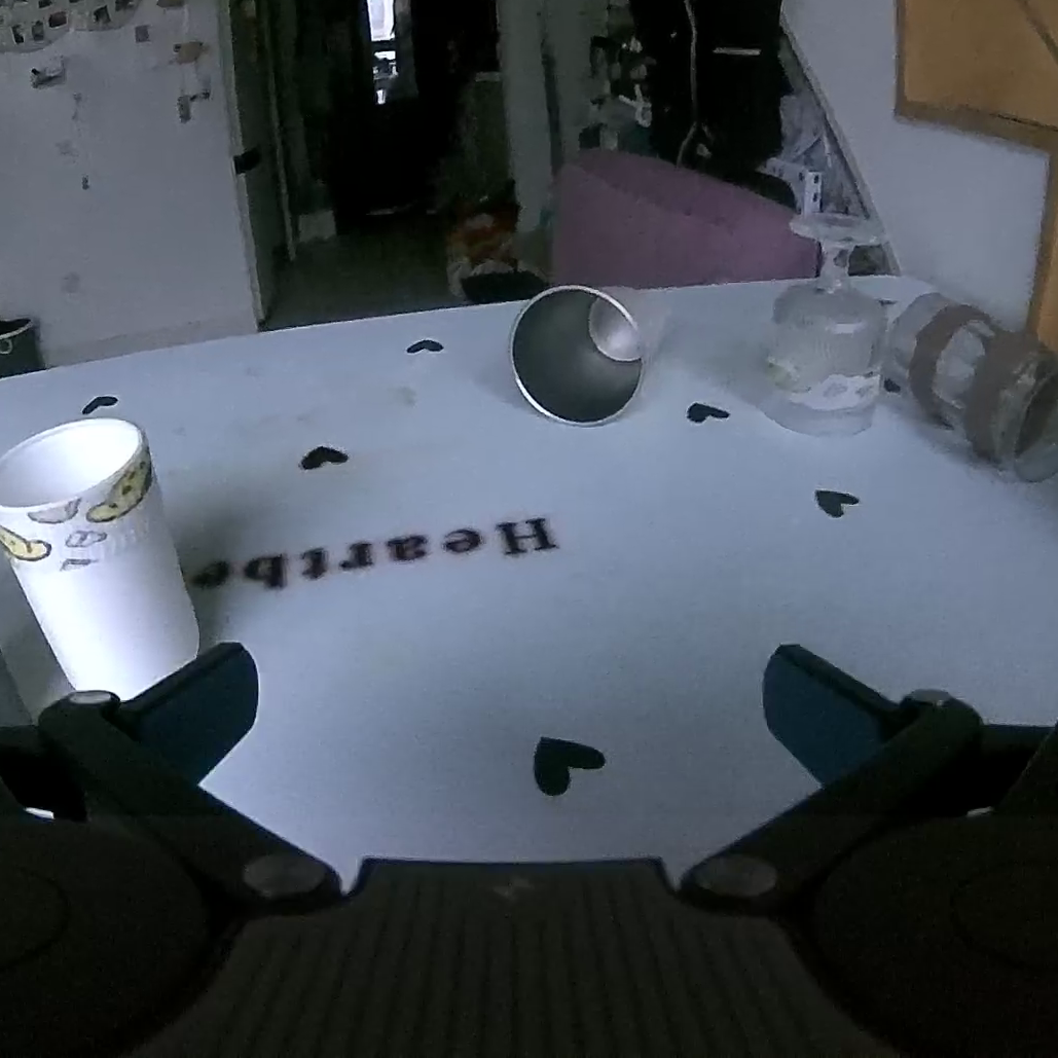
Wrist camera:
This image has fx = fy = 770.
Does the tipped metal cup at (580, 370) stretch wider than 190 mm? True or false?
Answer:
False.
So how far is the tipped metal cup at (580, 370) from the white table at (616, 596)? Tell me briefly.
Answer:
Close to 191 mm.
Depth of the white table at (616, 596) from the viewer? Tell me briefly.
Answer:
Around 320 mm.
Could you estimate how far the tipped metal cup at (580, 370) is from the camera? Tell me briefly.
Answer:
Close to 472 mm.
